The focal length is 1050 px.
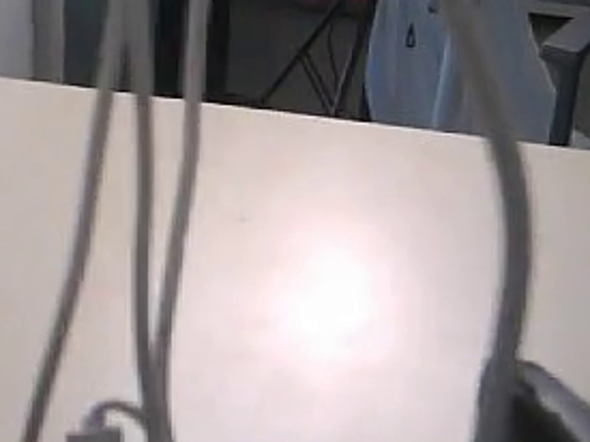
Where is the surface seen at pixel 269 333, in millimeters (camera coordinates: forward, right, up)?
(585, -14, -62)

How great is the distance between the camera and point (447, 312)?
62.4cm

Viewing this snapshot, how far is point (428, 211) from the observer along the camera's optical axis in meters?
0.739

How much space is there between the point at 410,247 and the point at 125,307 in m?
0.197

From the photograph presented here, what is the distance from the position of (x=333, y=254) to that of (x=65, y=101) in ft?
0.995

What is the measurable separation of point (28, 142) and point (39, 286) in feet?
0.678

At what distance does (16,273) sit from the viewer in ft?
2.009

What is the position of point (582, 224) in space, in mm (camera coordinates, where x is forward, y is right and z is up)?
(743, 195, -1)

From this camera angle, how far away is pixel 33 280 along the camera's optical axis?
0.607 meters

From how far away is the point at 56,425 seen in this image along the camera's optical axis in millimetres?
498

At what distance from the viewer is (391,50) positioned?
7.663 feet

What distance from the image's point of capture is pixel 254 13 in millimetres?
3550

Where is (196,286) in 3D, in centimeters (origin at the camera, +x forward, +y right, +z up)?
(62.0, -5.8, -3.8)

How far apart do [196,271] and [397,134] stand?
0.284 metres

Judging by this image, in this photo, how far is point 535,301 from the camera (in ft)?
2.119

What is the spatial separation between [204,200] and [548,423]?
62.7cm

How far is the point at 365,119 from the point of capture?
2.477m

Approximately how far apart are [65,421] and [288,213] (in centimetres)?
25.9
